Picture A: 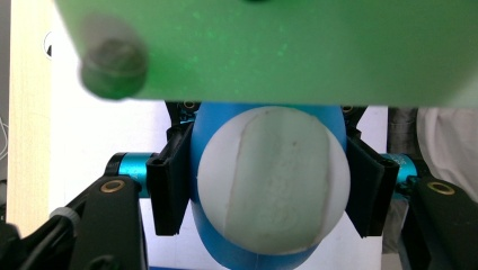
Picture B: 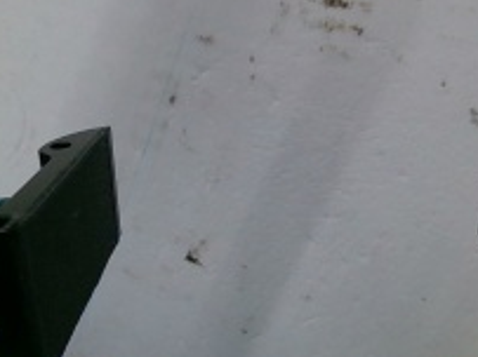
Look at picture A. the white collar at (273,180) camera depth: 7 cm
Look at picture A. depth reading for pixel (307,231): 7 cm
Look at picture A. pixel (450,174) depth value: 35 cm
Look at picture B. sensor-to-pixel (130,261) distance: 25 cm
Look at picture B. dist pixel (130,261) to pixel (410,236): 13 cm
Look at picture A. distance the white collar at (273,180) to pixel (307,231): 2 cm
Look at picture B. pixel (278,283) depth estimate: 24 cm
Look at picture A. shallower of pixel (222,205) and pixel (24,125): pixel (222,205)
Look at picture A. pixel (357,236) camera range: 35 cm
